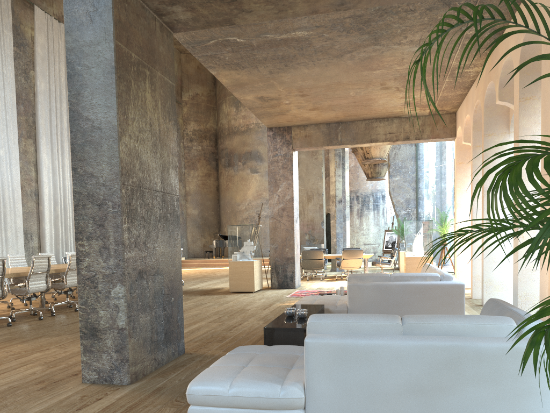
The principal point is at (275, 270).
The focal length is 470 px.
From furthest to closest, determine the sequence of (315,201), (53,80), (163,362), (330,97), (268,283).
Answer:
(315,201), (53,80), (268,283), (330,97), (163,362)

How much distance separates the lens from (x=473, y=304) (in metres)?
7.97

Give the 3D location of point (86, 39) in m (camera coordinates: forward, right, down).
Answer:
(3.75, -1.50, -1.83)

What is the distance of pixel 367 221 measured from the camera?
78.8ft

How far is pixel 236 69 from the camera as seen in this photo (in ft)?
24.2

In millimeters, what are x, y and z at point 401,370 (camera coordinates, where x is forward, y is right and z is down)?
(2440, 654, 515)

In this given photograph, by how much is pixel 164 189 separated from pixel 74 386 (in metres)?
1.93

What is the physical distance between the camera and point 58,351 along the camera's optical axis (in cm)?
516

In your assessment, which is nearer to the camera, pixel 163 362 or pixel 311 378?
pixel 311 378

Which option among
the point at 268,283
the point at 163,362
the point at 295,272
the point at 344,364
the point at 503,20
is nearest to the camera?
the point at 503,20

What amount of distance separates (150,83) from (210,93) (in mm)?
24178

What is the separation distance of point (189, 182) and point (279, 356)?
24273mm

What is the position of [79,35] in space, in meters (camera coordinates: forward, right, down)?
(3.76, -1.56, -1.87)

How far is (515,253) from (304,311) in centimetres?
297

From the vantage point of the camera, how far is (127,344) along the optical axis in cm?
385

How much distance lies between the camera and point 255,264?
10.7m

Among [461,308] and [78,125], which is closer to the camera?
[78,125]

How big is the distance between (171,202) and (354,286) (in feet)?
7.92

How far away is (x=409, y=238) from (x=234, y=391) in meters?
58.4

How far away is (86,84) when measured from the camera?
3.78 m

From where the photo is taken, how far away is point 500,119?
754cm

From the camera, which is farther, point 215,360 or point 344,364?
point 215,360

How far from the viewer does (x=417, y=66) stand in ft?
4.77
